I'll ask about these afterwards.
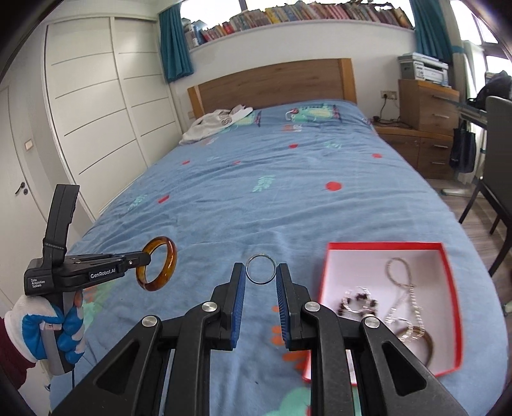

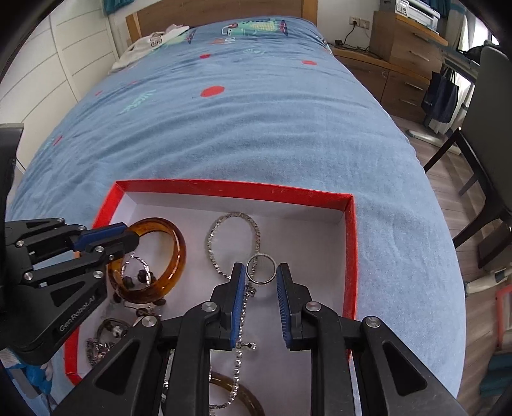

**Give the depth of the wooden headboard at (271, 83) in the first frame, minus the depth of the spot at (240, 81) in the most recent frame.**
112.1 centimeters

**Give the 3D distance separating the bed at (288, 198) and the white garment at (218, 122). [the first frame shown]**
about 116.9 centimeters

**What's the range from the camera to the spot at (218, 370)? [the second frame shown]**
about 10.0 centimeters

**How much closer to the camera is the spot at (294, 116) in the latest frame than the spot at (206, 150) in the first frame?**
84.0 centimeters

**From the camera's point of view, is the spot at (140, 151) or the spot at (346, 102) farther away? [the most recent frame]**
the spot at (346, 102)

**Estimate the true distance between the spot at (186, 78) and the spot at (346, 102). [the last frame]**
about 37.1 centimeters

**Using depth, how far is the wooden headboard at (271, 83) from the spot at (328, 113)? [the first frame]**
about 67.0 centimeters

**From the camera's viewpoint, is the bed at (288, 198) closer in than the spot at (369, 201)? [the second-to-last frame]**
no

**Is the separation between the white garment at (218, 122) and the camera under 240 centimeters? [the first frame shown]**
yes

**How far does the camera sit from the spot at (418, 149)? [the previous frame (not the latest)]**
about 114.3 centimeters

